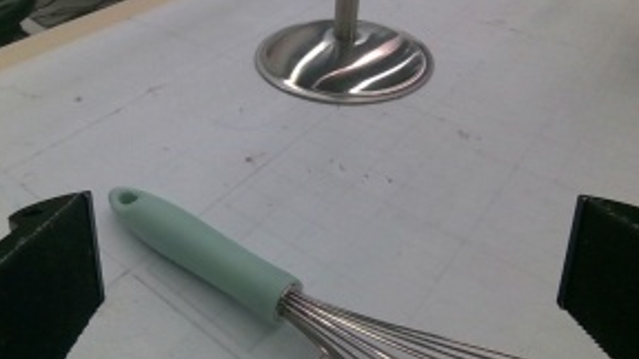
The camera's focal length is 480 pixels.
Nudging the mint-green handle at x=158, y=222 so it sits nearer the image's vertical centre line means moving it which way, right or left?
right
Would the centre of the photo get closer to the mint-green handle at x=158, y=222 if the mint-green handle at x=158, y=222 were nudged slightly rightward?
yes
